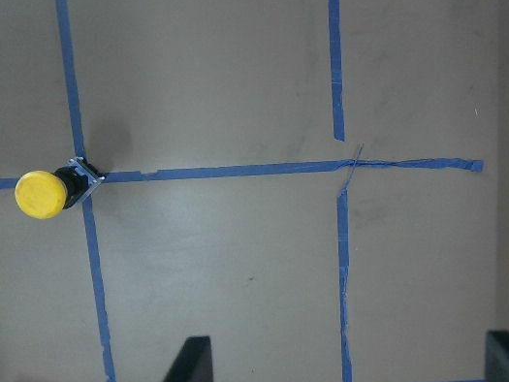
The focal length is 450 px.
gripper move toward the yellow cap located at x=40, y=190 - Left by 22.3 centimetres, up by 3.2 centimetres, forward by 18.8 centimetres
